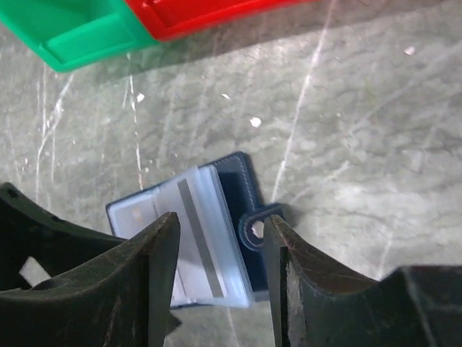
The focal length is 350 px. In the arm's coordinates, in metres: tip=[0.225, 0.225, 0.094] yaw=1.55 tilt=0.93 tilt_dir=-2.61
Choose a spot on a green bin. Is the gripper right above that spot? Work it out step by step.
Green bin: pixel (66, 13)
Spot straight below the gripper: (307, 191)
Offset right in the picture: about -0.211 m
Offset up in the picture: about 0.137 m
Picture right, in the arm's axes = (cos(yaw), sin(yaw)) = (cos(1.55), sin(1.55)) = (0.021, 1.000)
Picture up, in the arm's axes = (-sin(yaw), cos(yaw)) = (-1.000, 0.021)
Move = offset right * picture right + offset up * picture up = -0.211 * (0.021, 1.000) + 0.137 * (-1.000, 0.021) = (-0.141, -0.208) m
Target = tip + move = (0.225, 0.225) + (-0.141, -0.208) = (0.084, 0.017) m
Distance to move = sqrt((-0.141)^2 + (-0.208)^2) = 0.251 m
Lined up (within 0.02 m)? 0.251 >= 0.02, so no
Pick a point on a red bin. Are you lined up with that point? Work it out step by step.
Red bin: pixel (177, 2)
Spot straight below the gripper: (307, 191)
Offset right in the picture: about -0.062 m
Offset up in the picture: about 0.112 m
Picture right, in the arm's axes = (cos(yaw), sin(yaw)) = (cos(1.55), sin(1.55)) = (0.021, 1.000)
Picture up, in the arm's axes = (-sin(yaw), cos(yaw)) = (-1.000, 0.021)
Move = offset right * picture right + offset up * picture up = -0.062 * (0.021, 1.000) + 0.112 * (-1.000, 0.021) = (-0.113, -0.060) m
Target = tip + move = (0.225, 0.225) + (-0.113, -0.060) = (0.112, 0.165) m
Distance to move = sqrt((-0.113)^2 + (-0.060)^2) = 0.128 m
Lined up (within 0.02 m)? 0.128 >= 0.02, so no
